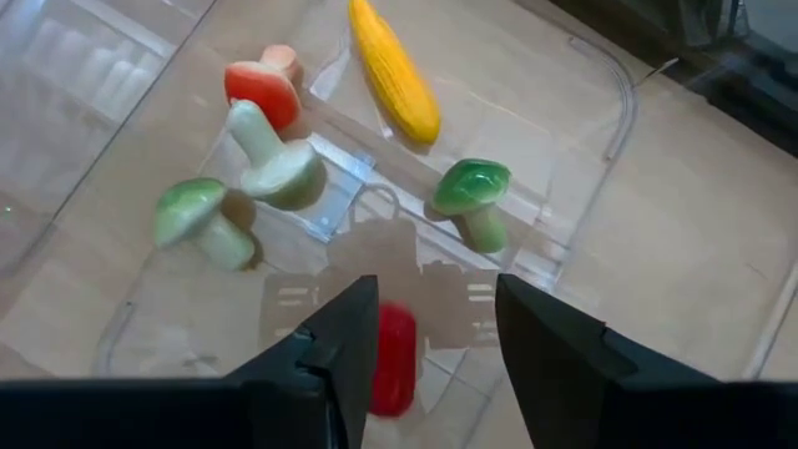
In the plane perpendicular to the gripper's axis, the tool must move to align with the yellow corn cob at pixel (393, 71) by 13 mm left and 56 mm up.
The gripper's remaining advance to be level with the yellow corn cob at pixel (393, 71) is 67 mm.
